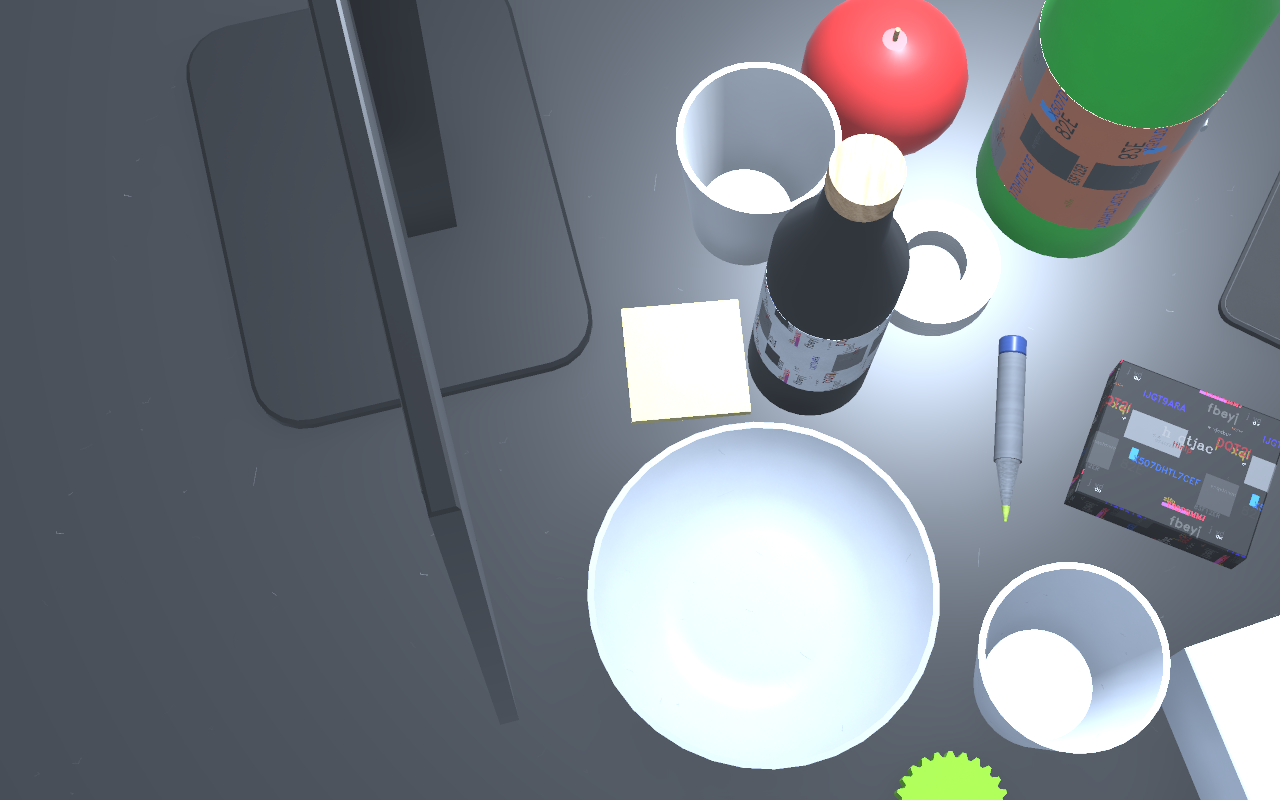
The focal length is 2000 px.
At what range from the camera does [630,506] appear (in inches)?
37.02

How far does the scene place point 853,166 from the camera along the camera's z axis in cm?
77.0

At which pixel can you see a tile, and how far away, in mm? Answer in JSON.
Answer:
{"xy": [685, 361], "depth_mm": 983}

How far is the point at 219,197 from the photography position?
999mm

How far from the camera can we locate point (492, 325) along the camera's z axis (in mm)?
982

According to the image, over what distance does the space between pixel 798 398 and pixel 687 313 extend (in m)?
0.07

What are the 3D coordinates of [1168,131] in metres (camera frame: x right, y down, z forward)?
(0.229, -0.116, 0.866)

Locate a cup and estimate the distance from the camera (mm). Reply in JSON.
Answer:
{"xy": [1070, 660], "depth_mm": 944}

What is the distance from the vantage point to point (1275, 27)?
1049mm

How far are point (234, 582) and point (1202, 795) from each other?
46.4 centimetres

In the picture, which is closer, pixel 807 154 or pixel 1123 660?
pixel 1123 660

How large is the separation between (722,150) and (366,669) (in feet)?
1.01

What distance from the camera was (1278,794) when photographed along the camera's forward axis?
34.18 inches

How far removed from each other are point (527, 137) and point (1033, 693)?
370 mm

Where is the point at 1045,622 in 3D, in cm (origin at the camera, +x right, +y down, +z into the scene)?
(19.0, 10.4, 93.9)

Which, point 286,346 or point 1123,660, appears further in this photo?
point 286,346

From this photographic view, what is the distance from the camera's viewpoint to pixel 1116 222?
969 millimetres

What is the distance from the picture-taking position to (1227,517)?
94.4 cm
